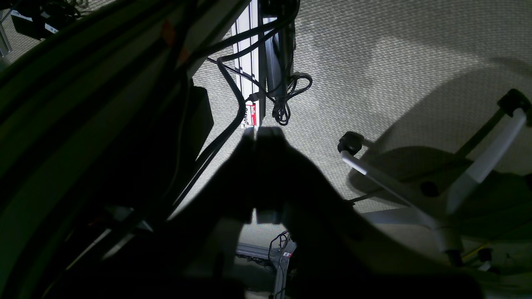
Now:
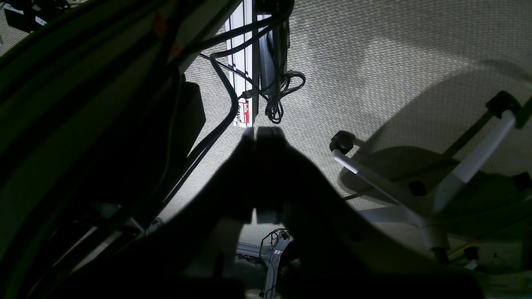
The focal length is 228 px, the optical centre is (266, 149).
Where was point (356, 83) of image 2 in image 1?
[364, 83]
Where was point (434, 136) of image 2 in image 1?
[445, 136]
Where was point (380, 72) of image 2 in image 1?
[388, 71]
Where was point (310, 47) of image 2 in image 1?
[316, 48]
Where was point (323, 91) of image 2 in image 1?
[331, 92]
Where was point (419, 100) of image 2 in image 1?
[429, 99]
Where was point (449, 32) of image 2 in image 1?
[458, 29]
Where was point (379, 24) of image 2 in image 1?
[386, 23]
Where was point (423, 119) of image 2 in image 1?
[433, 119]
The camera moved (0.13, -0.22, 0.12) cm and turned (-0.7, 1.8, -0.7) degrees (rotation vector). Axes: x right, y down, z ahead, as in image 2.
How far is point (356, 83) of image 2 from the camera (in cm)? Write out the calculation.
In image 1: (364, 83)
Lens distortion: small
Corrected for the turn = (364, 83) rotated by (0.7, -1.8, 0.7) degrees = (357, 82)
Disparity in x = 357 - 356 = 1 px, too small to triangulate
Depth ≈ 53.6 cm
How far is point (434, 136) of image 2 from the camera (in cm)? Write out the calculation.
In image 1: (445, 136)
Lens distortion: small
Corrected for the turn = (445, 136) rotated by (0.7, -1.8, 0.7) degrees = (434, 136)
Disparity in x = 434 - 434 = 0 px, too small to triangulate
Depth ≈ 60.7 cm
